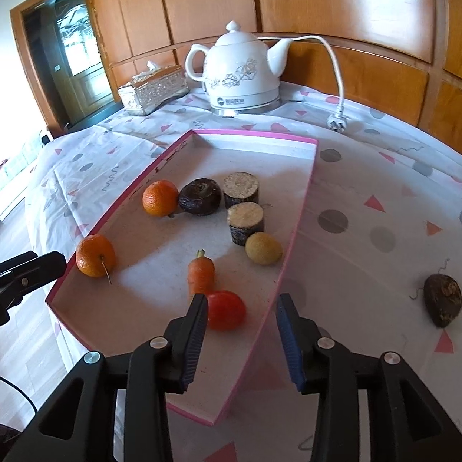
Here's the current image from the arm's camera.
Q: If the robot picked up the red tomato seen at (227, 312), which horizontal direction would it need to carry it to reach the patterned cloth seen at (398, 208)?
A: right
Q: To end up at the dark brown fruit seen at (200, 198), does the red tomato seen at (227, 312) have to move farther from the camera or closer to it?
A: farther
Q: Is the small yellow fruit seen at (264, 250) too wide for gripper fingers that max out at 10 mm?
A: Yep.
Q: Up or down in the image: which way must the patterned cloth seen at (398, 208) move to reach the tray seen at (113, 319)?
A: down
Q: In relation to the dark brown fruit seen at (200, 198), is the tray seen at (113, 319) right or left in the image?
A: left
